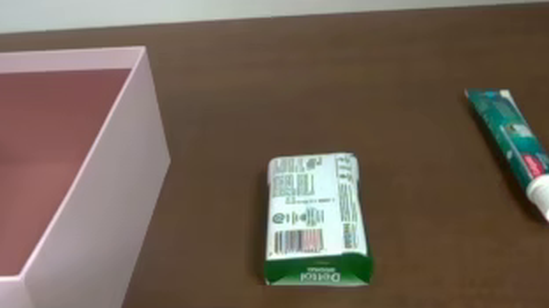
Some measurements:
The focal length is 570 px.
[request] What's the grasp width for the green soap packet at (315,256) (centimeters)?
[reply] 5.1 cm
